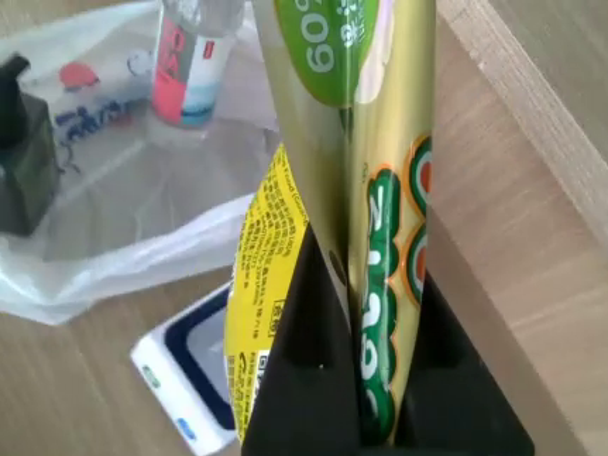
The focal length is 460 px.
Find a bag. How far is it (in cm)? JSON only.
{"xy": [138, 228], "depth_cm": 39.1}
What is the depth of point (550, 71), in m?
0.26
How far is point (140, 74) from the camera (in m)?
0.42
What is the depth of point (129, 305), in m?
0.37
